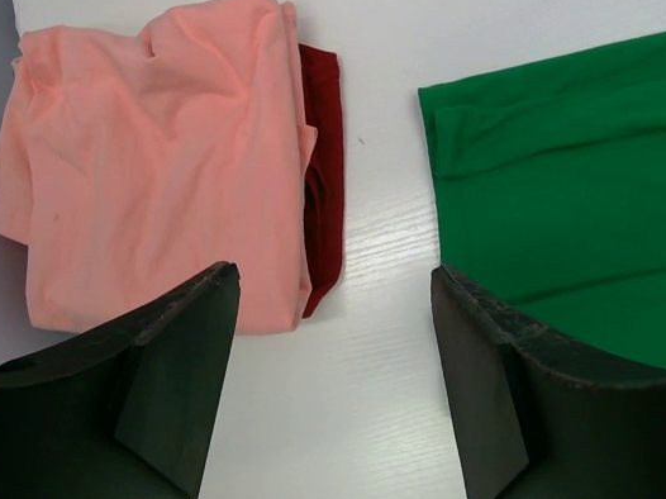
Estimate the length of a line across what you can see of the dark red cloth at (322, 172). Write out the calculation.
Physical size ~ 18.5 cm
Edge pixels: (321, 51), (324, 295)
Size in the image = sqrt((324 - 321)**2 + (295 - 51)**2) = 244 px
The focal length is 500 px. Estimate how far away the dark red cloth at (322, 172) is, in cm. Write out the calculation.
Depth = focal length * physical size / size in the image = 500 * 18.5 / 244 = 37.9 cm
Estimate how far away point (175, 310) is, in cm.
10.3
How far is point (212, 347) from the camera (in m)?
0.126
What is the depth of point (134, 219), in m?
0.357
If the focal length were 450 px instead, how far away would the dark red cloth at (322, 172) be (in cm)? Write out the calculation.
Depth = focal length * physical size / size in the image = 450 * 18.5 / 244 = 34.1 cm
